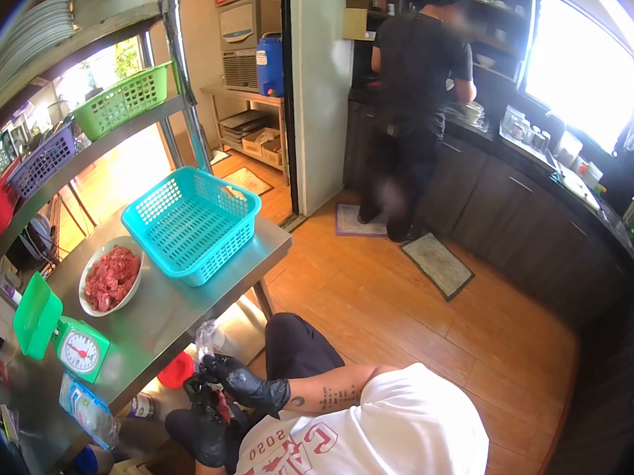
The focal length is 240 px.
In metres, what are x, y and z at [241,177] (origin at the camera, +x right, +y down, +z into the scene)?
(-0.696, -0.556, 2.123)

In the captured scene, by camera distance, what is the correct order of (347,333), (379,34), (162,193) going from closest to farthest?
(162,193)
(379,34)
(347,333)

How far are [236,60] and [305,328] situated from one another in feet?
5.814

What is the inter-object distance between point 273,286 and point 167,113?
1121mm

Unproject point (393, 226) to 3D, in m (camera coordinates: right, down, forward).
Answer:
(0.514, -0.076, 1.582)

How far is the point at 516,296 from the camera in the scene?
1.262 metres

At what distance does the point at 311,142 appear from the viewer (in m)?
1.308

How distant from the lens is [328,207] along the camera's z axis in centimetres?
187.4

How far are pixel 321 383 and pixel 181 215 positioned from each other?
0.562 m

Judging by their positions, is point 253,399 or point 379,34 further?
point 379,34

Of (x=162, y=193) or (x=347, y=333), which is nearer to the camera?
(x=162, y=193)

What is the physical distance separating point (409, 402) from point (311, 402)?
0.210 m

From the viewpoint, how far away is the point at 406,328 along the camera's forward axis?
1.182m

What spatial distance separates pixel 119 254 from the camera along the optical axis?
0.443 m

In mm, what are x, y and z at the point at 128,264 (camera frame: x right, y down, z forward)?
(-436, 60, 438)

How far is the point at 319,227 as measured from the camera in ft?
5.621

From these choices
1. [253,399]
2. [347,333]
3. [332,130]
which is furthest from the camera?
[332,130]

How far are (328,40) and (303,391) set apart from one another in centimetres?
141.1

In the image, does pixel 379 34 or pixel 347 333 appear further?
pixel 347 333

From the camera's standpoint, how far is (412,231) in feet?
5.226

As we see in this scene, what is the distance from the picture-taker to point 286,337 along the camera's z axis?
2.081ft

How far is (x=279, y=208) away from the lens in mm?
1822

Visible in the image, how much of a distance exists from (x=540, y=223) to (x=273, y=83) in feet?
6.134
